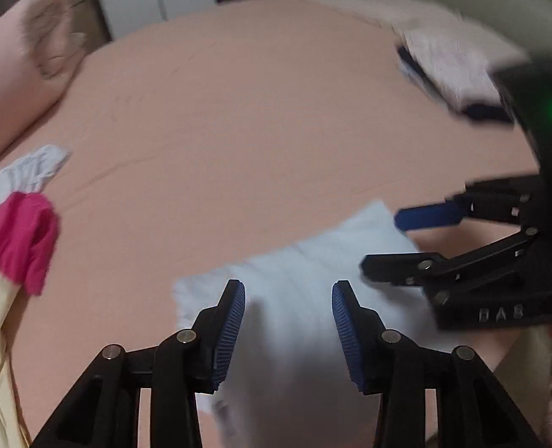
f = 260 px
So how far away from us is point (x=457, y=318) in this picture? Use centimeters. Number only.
10.4

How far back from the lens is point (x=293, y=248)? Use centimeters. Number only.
22.4

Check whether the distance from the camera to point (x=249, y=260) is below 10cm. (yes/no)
No

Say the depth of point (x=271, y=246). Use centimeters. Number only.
23.0

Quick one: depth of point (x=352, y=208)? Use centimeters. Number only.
24.3

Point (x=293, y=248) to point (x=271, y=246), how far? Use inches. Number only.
0.8

